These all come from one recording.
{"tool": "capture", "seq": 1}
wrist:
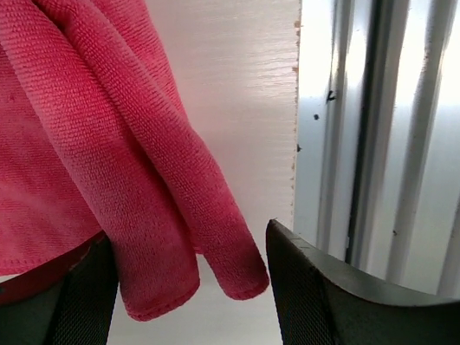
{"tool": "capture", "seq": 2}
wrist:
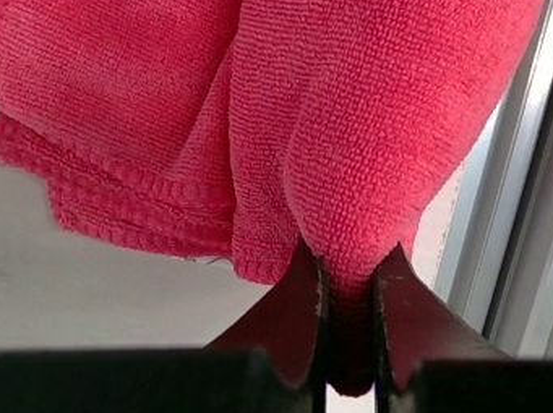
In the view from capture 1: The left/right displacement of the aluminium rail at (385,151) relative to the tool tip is 9.7 cm right.
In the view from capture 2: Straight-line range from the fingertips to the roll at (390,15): 5.7 cm.
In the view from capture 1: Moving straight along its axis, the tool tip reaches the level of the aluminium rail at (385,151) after 3.7 cm.
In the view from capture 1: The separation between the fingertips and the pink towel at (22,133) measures 8.7 cm.
